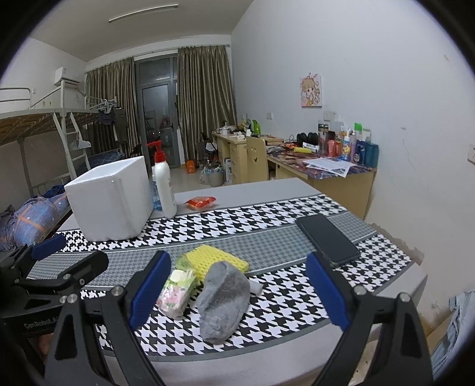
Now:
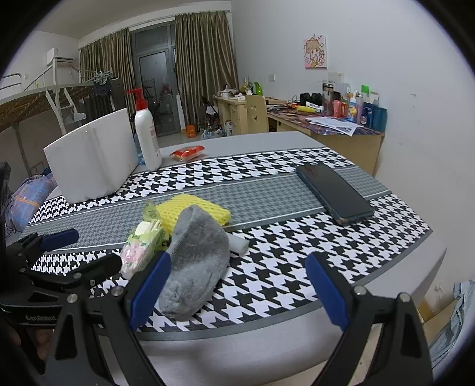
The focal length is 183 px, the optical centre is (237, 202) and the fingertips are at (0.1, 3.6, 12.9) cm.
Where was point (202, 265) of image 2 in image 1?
[231, 304]
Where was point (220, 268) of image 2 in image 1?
[244, 305]
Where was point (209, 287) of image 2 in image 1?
[237, 319]
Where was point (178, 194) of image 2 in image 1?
[199, 245]
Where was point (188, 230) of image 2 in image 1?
[224, 281]
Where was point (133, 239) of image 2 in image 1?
[171, 284]
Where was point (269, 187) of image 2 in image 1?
[275, 238]
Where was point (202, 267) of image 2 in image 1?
[232, 305]
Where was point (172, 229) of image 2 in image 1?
[203, 276]
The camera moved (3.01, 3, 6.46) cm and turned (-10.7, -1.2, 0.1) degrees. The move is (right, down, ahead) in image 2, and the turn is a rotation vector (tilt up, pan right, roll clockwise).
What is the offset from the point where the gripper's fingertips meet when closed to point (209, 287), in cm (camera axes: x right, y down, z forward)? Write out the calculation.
Same point in image 1: (237, 319)
Lens distortion: too large to triangulate
Estimated depth ≈ 15.1 cm
Right of the camera ≈ -2.6 cm
Down from the camera ≈ 7.7 cm
Offset = (right, down, depth) - fingertips = (-2.6, 7.7, 15.1) - (0.1, 3.6, 12.9) = (-2.7, 4.1, 2.2) cm
Between the fingers? no
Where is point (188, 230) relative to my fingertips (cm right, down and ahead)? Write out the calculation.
Same point in image 1: (224, 281)
Lens distortion: small
With the camera's turn undone = (224, 281) rotated by (10.7, 1.2, -0.1) degrees = (229, 243)
Parallax in x = 229 - 188 = 41 px
Pixels from centre = 229 - 237 = -8 px
Depth = (focal length × move right - pixels from centre × move ahead) / parallax = (183 × 3.01 - (-8) × 6.46) / 41 = (550.83 - (-51.68)) / 41 = 602.51 / 41 = 14.7 cm
Right of the camera ≈ -4.1 cm
Down from the camera ≈ 2.4 cm
Offset = (right, down, depth) - fingertips = (-4.1, 2.4, 14.7) - (0.1, 3.6, 12.9) = (-4.2, -1.2, 1.8) cm
Between the fingers? no
